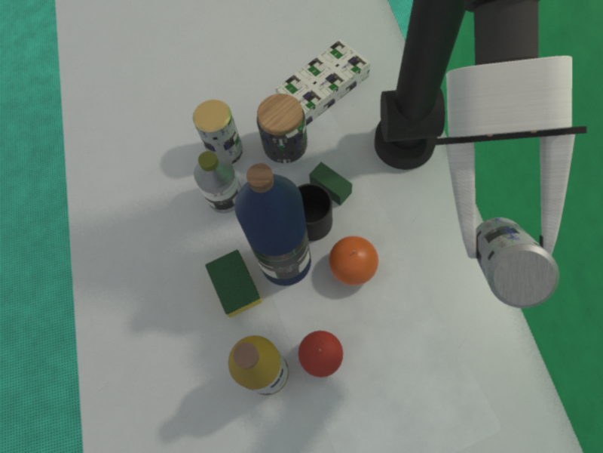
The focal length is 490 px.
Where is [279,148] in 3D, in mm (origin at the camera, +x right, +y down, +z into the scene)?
(-39, -138, 860)

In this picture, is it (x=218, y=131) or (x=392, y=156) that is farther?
(x=392, y=156)

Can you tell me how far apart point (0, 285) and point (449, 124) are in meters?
1.717

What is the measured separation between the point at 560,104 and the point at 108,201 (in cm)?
77.1

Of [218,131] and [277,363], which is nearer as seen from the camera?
[277,363]

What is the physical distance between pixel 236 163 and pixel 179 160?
0.112 m

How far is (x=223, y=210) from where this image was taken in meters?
0.871

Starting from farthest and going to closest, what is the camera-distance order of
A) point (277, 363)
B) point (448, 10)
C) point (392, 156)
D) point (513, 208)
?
1. point (513, 208)
2. point (392, 156)
3. point (277, 363)
4. point (448, 10)

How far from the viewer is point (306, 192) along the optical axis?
0.831m

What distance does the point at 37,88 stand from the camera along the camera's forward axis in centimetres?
198.2

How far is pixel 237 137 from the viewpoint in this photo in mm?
875

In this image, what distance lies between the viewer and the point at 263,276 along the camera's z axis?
83.3 centimetres

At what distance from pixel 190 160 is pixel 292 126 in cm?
23.2

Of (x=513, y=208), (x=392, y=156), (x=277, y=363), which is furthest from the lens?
(x=513, y=208)

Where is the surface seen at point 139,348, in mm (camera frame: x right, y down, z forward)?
(-267, 200, 801)

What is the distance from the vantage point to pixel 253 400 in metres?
0.758

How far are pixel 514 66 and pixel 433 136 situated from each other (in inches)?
16.95

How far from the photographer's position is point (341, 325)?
79.2 centimetres

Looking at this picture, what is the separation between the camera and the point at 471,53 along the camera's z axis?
4.387 ft

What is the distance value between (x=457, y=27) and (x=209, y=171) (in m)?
0.415

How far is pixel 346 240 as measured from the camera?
2.548ft

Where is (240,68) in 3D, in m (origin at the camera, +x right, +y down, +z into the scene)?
(-0.127, -0.327, 1.009)
